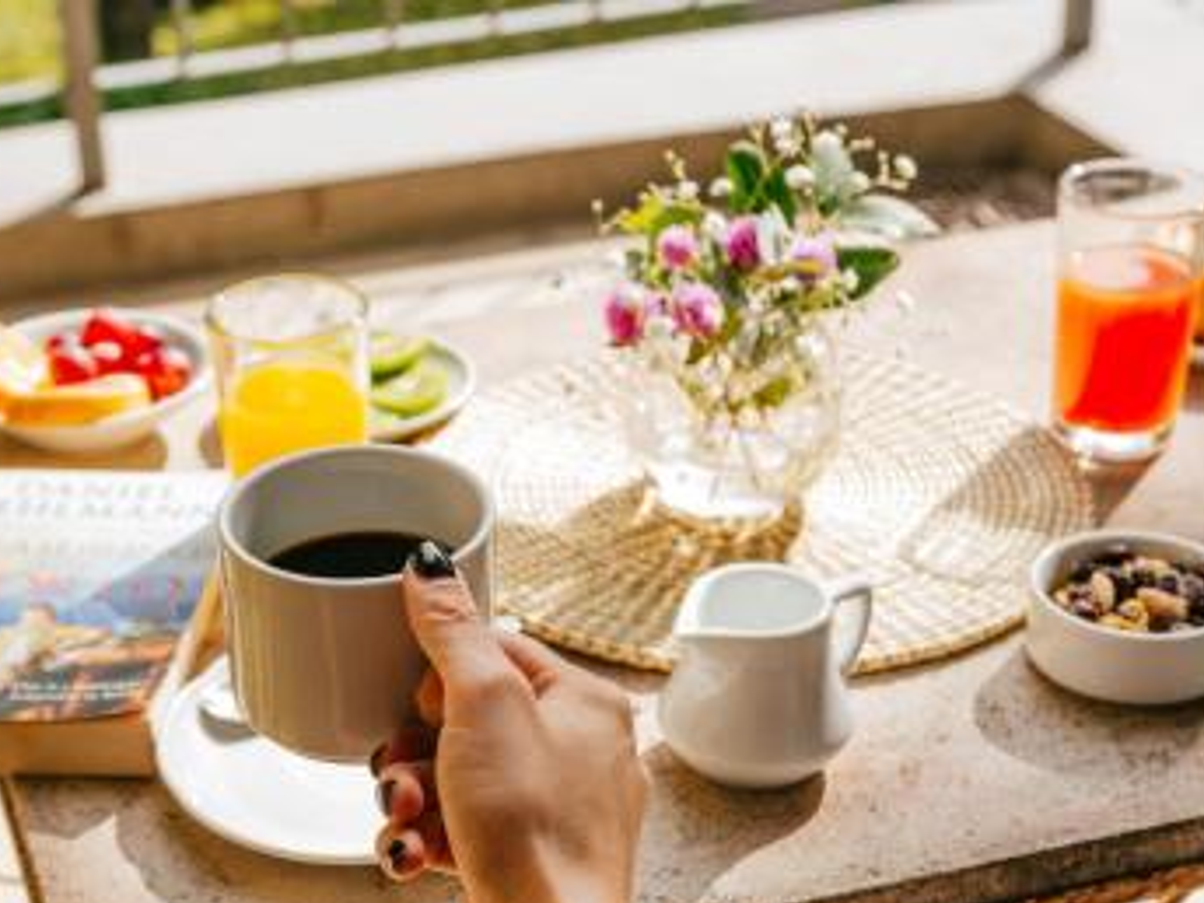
Q: Give me the range from the camera to the bowl of fruit at x=78, y=376. Round it.
A: 1.5m
Q: How far away from the viewer does the drinking glass at x=1125, y=302 sit? Round it.
A: 1.4m
Q: how far between the drinking glass at x=1125, y=302 and the bowl of fruit at x=78, y=376
Round it.
A: 0.5m
Q: is the book at x=33, y=628 closer than 3m to the camera
A: yes
